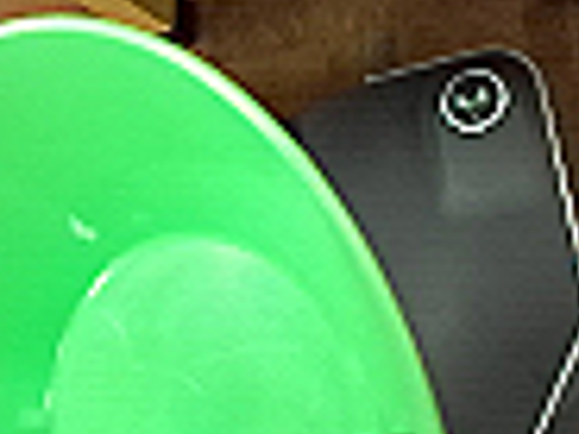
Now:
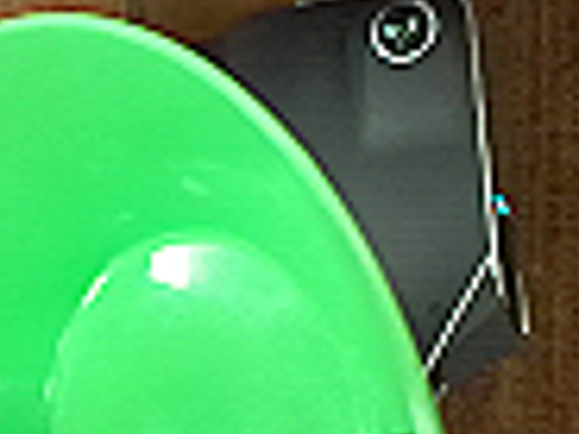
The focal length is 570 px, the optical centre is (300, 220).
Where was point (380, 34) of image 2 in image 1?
[450, 104]
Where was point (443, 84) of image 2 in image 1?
[521, 152]
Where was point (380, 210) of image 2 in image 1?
[469, 277]
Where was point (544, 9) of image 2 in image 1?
out of view
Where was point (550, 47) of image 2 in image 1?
out of view
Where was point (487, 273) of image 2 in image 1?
out of view
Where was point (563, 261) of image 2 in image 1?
out of view
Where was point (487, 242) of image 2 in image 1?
out of view
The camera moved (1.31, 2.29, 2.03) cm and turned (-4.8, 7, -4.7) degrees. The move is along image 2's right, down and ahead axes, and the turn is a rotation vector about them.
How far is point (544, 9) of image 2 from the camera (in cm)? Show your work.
In image 1: out of view, so can't triangulate
Estimated depth: about 69.6 cm
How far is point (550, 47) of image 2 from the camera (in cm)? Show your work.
In image 1: out of view, so can't triangulate
Estimated depth: about 69.1 cm
